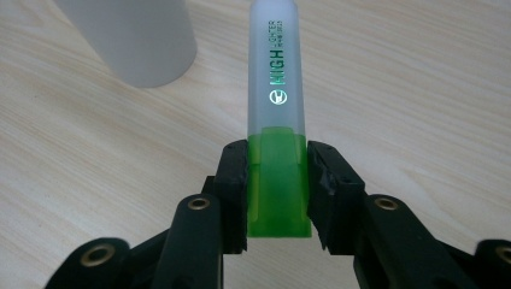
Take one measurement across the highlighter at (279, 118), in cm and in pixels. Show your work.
True size ≈ 2.2 cm
Endpoints: (248, 118), (303, 118)
Size in pixels = 303 - 248 = 55 px
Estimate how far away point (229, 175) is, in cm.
7.7
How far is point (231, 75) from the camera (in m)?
0.236
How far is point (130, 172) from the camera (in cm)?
20.2
